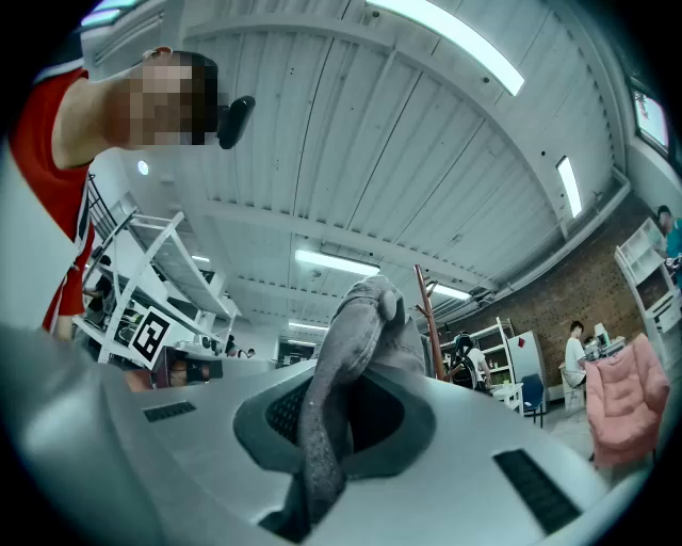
How far off is the spot at pixel (205, 269) from whoever took this picture? Round it.
around 3.9 metres
Judging by depth only, is the spot at pixel (201, 325) nearer to the viewer than the spot at pixel (312, 330)? Answer yes or no.
yes
From this vantage point, how far off is the spot at pixel (283, 356)? Round it.
around 4.8 metres
Need depth of the spot at pixel (293, 292) from the camera. Round it.
around 3.4 metres
